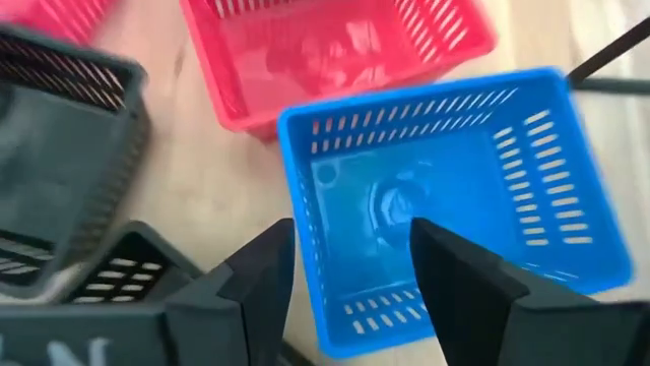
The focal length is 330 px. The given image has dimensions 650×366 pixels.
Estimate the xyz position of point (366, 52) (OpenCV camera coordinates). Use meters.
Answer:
(0.030, -0.094, 0.236)

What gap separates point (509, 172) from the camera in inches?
8.75

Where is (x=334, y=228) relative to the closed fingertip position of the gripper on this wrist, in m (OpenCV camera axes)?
(-0.004, 0.009, 0.096)

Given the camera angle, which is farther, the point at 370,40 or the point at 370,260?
the point at 370,40

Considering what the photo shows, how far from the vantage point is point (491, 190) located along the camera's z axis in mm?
221

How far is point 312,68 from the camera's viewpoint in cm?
22.9

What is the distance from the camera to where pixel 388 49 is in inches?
9.35

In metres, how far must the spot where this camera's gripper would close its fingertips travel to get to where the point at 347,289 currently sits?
0.098

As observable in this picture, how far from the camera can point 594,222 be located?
0.565 ft

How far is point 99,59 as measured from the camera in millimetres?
159

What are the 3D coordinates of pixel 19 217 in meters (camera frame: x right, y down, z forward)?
(-0.176, 0.019, 0.188)

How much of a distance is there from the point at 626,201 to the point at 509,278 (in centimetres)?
23.6

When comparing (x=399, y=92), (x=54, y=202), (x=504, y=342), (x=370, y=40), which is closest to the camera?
(x=504, y=342)

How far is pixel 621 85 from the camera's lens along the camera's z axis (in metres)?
0.253

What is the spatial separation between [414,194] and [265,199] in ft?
0.314

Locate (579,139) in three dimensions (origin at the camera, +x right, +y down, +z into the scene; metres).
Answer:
(0.135, -0.023, 0.173)

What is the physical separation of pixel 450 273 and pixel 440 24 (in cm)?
18.4

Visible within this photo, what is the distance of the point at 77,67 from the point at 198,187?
87mm

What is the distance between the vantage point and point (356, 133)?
19.3 cm

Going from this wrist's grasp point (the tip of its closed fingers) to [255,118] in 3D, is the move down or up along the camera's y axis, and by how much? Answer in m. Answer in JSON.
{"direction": "up", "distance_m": 0.050}

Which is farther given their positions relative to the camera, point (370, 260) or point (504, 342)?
point (370, 260)

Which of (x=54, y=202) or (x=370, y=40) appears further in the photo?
(x=370, y=40)

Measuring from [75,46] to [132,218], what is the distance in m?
0.095

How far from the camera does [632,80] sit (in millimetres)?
256

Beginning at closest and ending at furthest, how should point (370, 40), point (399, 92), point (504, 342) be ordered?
point (504, 342), point (399, 92), point (370, 40)

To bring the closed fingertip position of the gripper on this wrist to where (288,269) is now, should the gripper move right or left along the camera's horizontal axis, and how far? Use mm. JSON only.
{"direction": "left", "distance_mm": 21}

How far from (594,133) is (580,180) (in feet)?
0.310
